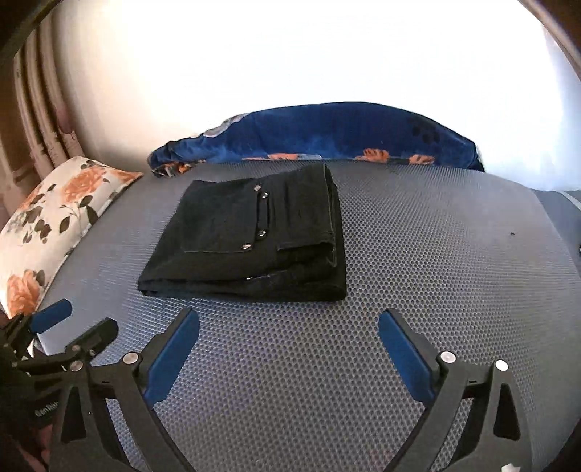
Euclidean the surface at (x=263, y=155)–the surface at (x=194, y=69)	32.9cm
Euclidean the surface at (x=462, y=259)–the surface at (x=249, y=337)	28.0cm
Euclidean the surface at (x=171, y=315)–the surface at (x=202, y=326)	5.2cm
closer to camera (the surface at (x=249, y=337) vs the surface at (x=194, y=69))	The surface at (x=249, y=337)
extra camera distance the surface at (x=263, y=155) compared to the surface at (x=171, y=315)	21.2cm
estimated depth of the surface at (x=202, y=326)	22.6cm
